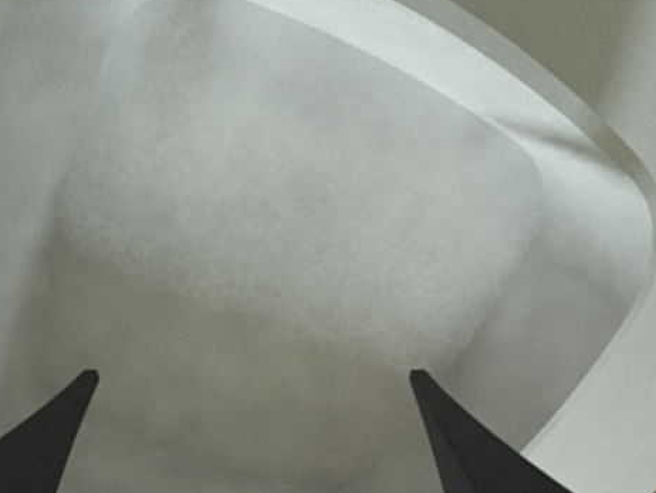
In this image, the depth of the bin at (271, 239) is roughly 0.153 meters.
From the lens, the surface at (205, 490) is about 0.180 meters away.
Going straight from the surface at (533, 357) to the bin at (271, 239) covers 0.114 meters.
